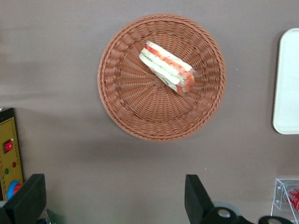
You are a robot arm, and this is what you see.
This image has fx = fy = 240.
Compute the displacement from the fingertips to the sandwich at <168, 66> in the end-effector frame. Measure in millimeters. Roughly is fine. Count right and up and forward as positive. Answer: [82, 70, 342]
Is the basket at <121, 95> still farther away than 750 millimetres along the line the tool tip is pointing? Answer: No
